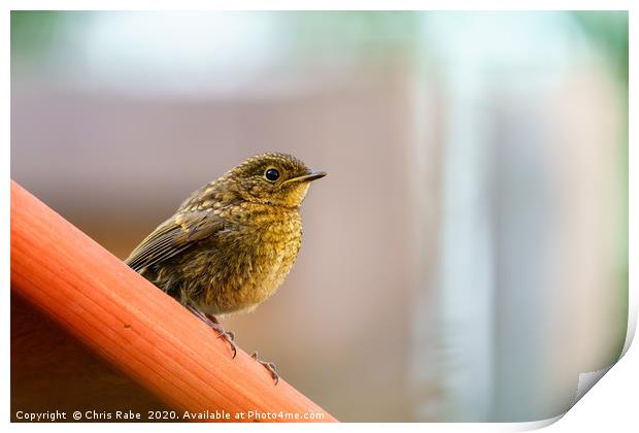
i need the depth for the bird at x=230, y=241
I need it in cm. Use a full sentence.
Along the camera's viewing axis, the bird at x=230, y=241 is 50 cm out.
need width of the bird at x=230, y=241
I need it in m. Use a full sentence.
A grasp on the bird at x=230, y=241 requires a jaw opening of about 0.05 m.
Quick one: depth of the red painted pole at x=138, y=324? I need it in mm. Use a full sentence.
Along the camera's viewing axis, the red painted pole at x=138, y=324 is 395 mm out.
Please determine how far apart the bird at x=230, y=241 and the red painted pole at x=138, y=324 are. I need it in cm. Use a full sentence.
distance from the bird at x=230, y=241 to the red painted pole at x=138, y=324 is roughly 11 cm
